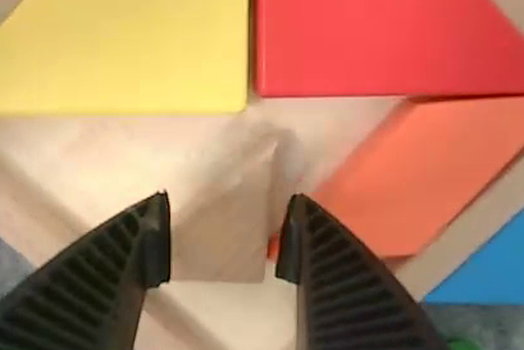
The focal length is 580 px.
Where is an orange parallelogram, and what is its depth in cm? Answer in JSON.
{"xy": [419, 173], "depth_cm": 13.0}
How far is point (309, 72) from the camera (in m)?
0.125
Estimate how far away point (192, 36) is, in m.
0.122
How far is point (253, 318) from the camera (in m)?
0.143
